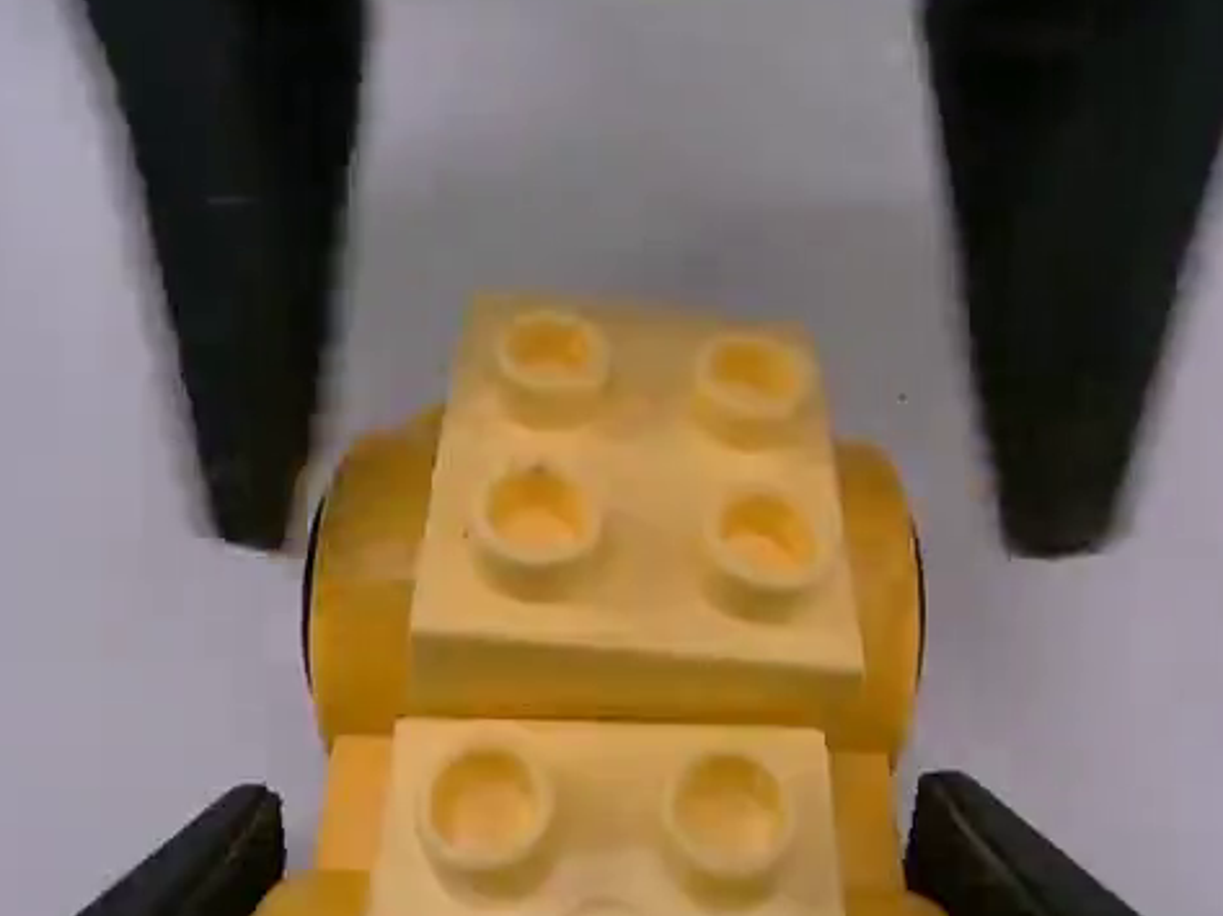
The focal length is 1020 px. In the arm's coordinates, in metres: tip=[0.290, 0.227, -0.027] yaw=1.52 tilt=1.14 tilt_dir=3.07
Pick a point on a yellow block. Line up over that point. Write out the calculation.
Yellow block: pixel (606, 896)
Going straight down, the gripper lands at: (608, 839)
Gap right in the image ≈ 0.000 m
Gap up in the image ≈ -0.013 m
Image right, in the arm's axes = (cos(yaw), sin(yaw)) = (cos(1.52), sin(1.52)) = (0.051, 0.999)
Image up, in the arm's axes = (-sin(yaw), cos(yaw)) = (-0.999, 0.051)
Move = gap right × image right + gap up × image up = 0.000 × (0.051, 0.999) + (-0.013) × (-0.999, 0.051) = (0.013, -0.001) m
Goal = tip + move = (0.290, 0.227) + (0.013, -0.001) = (0.303, 0.226) m
Length of the move = √(0.013² + (-0.001)²) = 0.013 m
Lined up before the move (within 0.02 m)? 0.013 < 0.02, so yes
